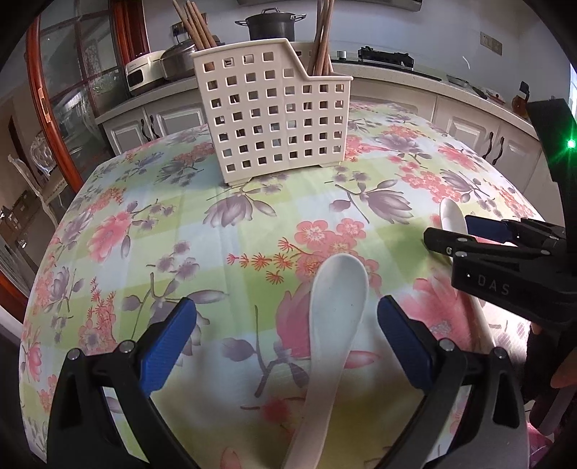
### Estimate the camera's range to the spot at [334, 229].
18.3 centimeters.

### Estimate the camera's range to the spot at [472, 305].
12.3 centimeters.

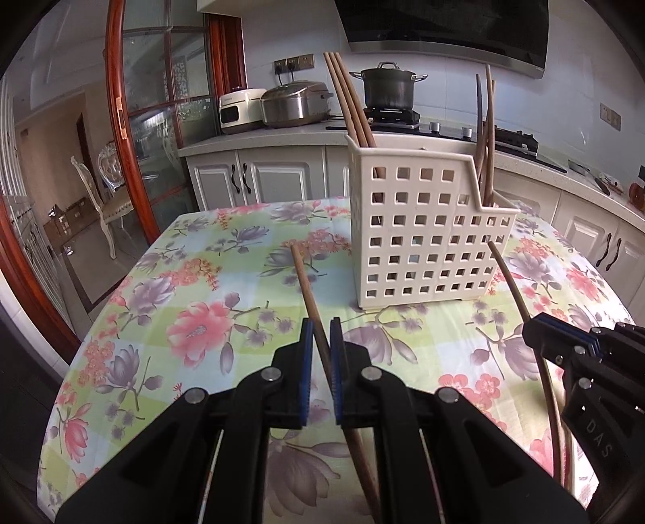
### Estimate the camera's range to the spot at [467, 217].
16.7 centimeters.

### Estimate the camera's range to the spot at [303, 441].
13.7 centimeters.

